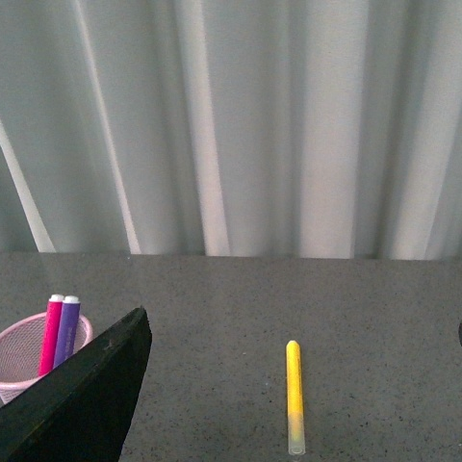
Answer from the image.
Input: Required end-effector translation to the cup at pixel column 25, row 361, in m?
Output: 0.24 to the left, 0.22 down and 0.18 forward
